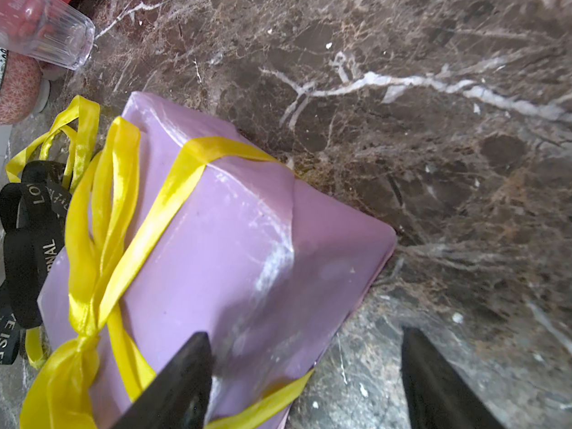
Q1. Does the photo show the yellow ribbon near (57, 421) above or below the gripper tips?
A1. Below

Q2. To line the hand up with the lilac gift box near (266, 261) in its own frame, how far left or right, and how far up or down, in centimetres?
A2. Left by 1.2 centimetres, up by 2.3 centimetres

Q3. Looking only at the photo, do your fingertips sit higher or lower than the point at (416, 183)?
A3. Lower

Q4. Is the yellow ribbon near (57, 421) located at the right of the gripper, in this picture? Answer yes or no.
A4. No

